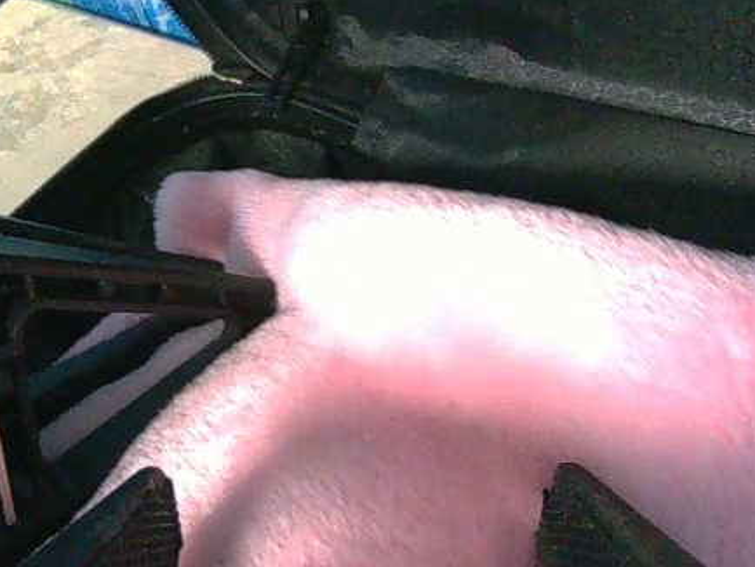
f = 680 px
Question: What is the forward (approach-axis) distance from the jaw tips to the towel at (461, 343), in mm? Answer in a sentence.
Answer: For the fingertips to be even with the towel at (461, 343), the arm must advance 41 millimeters.

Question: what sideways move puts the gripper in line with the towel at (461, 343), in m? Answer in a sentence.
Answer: Centering the tool tip on the towel at (461, 343) calls for a sideways translation of 0.020 meters right.

